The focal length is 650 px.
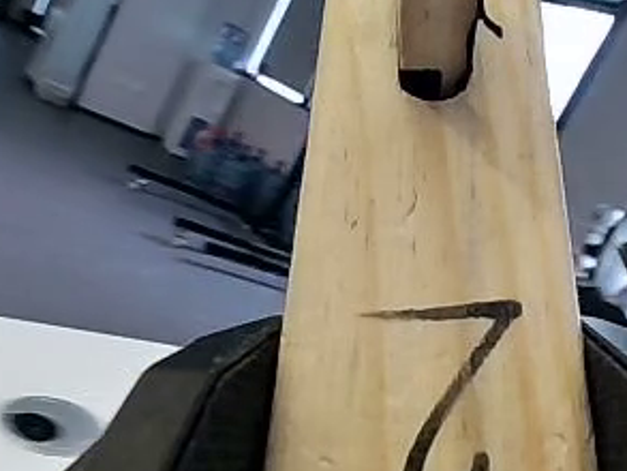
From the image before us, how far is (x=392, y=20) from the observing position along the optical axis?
0.115 metres

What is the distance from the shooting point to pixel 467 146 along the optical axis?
0.339ft

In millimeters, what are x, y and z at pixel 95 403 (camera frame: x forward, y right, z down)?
(546, -166, 132)

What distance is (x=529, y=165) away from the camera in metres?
0.102

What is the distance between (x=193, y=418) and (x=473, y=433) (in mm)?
34

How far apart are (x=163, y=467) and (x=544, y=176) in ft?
0.230

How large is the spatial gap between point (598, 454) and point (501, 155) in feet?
0.160

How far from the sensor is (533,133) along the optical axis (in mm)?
106

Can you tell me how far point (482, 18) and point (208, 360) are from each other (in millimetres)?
74

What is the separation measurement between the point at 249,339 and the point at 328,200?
0.025m

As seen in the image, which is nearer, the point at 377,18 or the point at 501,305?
the point at 501,305

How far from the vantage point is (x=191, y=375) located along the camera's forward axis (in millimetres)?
83

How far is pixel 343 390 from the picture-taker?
0.287ft

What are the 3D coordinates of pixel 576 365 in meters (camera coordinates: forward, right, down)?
(0.087, 0.037, 0.018)

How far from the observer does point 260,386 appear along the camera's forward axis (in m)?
0.090

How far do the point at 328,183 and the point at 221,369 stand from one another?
0.116ft

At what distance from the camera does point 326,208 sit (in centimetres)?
10.3

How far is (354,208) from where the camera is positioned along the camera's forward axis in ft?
0.333

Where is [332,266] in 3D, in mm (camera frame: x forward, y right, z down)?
(99, 3, 5)
